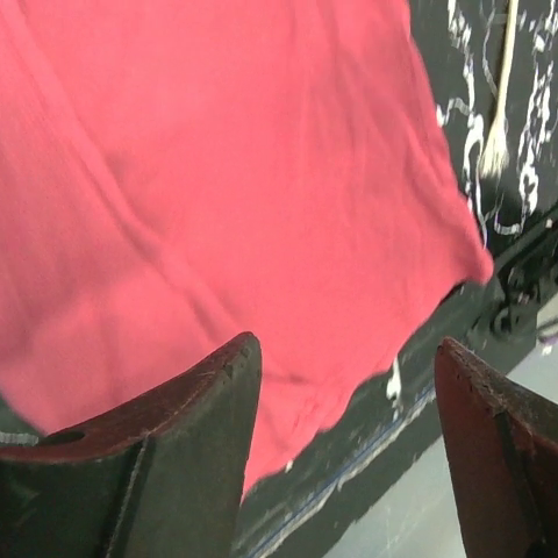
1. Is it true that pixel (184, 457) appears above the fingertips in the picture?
no
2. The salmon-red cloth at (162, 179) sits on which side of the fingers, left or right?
left
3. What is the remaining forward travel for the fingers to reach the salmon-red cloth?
approximately 0.075 metres
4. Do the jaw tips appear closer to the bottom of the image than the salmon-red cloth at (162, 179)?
yes
